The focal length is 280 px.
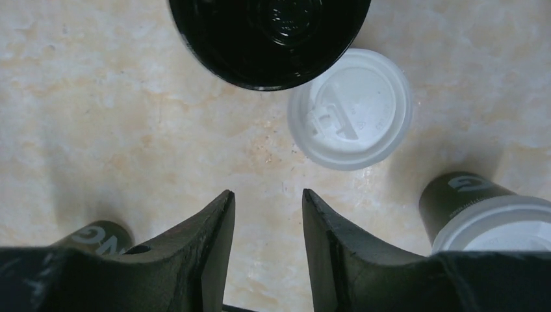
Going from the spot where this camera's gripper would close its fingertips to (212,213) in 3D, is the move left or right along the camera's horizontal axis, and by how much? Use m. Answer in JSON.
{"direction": "left", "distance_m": 0.020}

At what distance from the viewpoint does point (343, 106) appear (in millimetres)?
222

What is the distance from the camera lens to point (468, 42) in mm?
226

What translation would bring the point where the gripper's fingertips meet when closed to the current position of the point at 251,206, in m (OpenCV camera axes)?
(-0.023, 0.032, 0.159)

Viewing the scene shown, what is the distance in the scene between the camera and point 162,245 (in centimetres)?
7.8

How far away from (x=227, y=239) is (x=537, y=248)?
186mm

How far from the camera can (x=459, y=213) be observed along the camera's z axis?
186 millimetres

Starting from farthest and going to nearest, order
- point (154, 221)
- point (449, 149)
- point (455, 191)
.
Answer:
point (154, 221) > point (449, 149) > point (455, 191)

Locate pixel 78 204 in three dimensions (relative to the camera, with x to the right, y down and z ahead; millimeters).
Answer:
(-246, 58, 347)

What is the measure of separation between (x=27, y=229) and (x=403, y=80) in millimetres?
486

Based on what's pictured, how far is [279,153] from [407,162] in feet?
0.403

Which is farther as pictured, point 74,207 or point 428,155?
point 74,207

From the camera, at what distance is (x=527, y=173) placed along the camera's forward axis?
0.252 meters

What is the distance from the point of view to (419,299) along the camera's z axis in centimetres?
3.7

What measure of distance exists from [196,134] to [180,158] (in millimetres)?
35

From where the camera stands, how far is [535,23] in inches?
8.46

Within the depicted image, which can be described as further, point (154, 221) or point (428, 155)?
point (154, 221)

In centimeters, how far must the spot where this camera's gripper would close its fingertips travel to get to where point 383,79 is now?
13.1

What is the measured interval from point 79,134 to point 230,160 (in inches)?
6.96

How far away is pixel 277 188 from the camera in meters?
0.296

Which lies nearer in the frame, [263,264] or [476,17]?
[476,17]

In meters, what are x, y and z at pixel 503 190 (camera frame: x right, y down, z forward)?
(0.165, 0.024, 0.201)

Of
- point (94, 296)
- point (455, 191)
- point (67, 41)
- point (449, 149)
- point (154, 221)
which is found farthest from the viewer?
point (154, 221)

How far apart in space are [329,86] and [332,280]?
17.4 centimetres

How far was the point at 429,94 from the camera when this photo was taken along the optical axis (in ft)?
0.797

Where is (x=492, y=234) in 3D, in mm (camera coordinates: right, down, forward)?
(133, 47, 170)

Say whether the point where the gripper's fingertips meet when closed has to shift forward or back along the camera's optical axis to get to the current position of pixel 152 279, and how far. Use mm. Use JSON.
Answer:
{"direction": "back", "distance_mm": 104}
